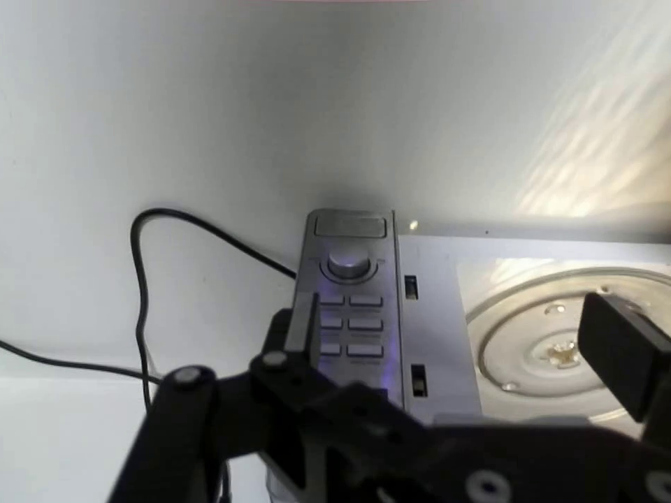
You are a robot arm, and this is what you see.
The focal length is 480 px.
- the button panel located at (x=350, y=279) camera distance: 0.360 m
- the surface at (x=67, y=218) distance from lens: 0.469 m
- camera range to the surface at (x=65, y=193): 0.449 m
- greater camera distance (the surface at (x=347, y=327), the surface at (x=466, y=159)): the surface at (x=466, y=159)
